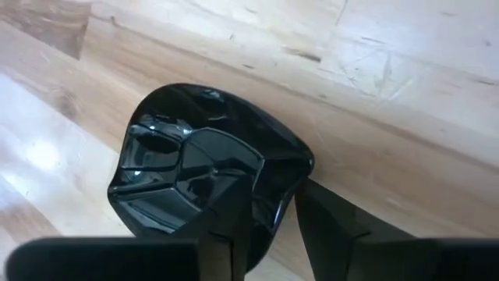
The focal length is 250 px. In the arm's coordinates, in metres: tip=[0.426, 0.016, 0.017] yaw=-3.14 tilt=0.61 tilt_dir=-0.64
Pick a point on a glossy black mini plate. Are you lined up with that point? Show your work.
Glossy black mini plate: at (207, 168)
Spot straight below the gripper: (274, 184)
Offset right in the picture: about -0.025 m
Offset up in the picture: about 0.007 m
Picture right, in the arm's axes = (cos(yaw), sin(yaw)) = (cos(-3.14), sin(-3.14)) = (-1.000, -0.002)
Picture up, in the arm's axes = (-sin(yaw), cos(yaw)) = (0.002, -1.000)
Move = offset right * picture right + offset up * picture up = -0.025 * (-1.000, -0.002) + 0.007 * (0.002, -1.000) = (0.025, -0.007) m
Goal = tip + move = (0.426, 0.016) + (0.025, -0.007) = (0.451, 0.009) m
Length of the move = sqrt(0.025^2 + (-0.007)^2) = 0.026 m
Lined up (within 0.02 m)? 0.026 >= 0.02, so no
